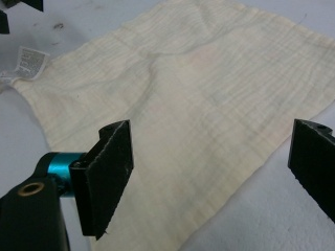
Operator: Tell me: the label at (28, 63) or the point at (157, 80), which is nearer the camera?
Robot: That would be the point at (157, 80).
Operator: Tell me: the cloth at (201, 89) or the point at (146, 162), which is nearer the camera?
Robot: That would be the point at (146, 162).
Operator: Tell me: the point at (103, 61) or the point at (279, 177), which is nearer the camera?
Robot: That would be the point at (279, 177).
